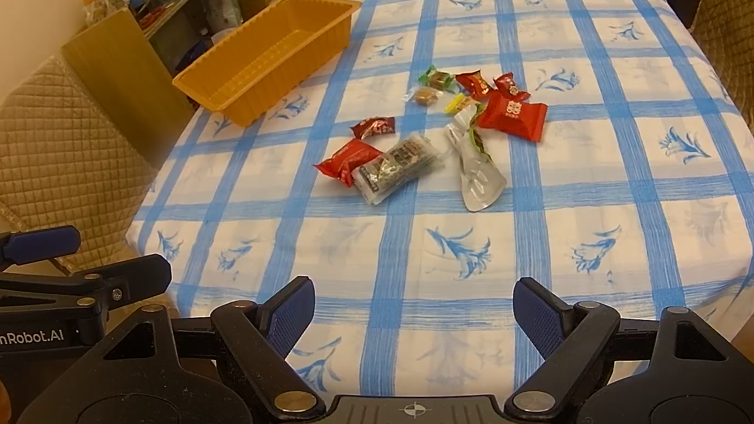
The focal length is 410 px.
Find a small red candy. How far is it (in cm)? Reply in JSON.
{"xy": [356, 152], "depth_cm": 41.9}
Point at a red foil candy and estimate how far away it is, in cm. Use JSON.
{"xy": [377, 125], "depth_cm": 45.2}
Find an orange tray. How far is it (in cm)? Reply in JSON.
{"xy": [298, 24], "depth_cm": 67.9}
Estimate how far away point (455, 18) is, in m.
0.59
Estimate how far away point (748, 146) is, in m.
0.34
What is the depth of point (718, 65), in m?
0.86
